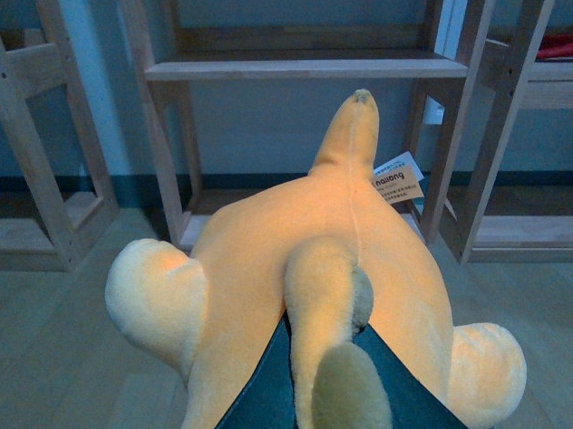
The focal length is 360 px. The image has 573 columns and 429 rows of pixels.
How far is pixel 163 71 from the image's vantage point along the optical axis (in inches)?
29.54

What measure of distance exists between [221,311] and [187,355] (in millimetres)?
21

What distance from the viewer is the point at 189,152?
1.123 metres

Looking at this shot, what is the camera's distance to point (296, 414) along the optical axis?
0.061 m

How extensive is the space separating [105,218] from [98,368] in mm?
533

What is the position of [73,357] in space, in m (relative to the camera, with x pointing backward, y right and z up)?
(-0.723, -0.432, -0.290)

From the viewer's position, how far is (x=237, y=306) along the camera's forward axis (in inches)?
4.92

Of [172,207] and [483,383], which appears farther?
[172,207]

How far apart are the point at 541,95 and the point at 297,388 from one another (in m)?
0.932

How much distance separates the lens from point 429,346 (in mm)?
126

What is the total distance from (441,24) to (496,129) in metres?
0.290

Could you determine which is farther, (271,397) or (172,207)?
(172,207)

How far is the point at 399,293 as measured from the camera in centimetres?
12.9

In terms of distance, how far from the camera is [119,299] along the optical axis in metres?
0.143

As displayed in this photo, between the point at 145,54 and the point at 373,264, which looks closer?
the point at 373,264

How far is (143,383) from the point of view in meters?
0.675

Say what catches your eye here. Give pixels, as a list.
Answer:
- small paper tag (397, 179)
- soft yellow-orange plush animal (331, 233)

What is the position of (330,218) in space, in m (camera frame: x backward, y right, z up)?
(-0.151, 0.018, -0.002)
